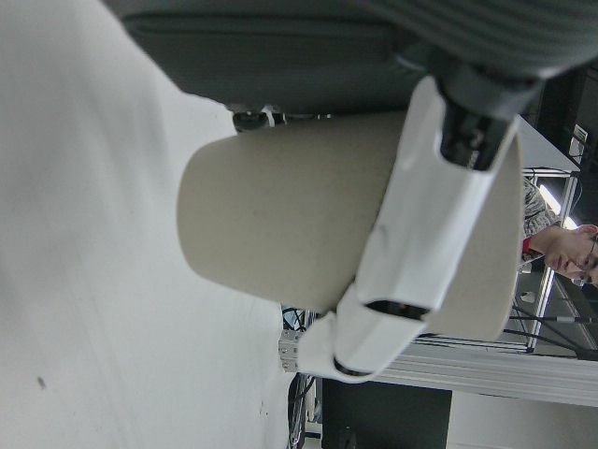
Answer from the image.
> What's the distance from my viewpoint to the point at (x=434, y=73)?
Depth: 7.6 centimeters.
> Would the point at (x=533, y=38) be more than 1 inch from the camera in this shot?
Yep
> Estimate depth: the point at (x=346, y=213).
The depth is 11.0 centimeters.
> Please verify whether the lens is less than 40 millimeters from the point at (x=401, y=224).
Nope
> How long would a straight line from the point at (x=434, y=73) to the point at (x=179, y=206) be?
About 8.7 centimeters.
